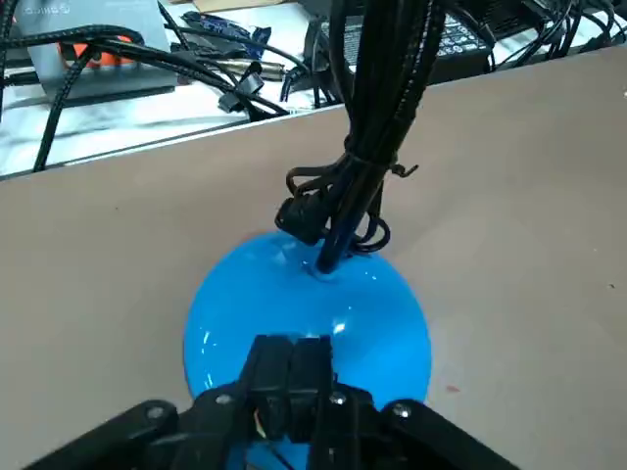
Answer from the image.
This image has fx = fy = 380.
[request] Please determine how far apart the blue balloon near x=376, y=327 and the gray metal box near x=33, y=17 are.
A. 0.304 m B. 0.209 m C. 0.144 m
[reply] A. 0.304 m
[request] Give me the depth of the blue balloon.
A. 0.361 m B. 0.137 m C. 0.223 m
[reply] C. 0.223 m
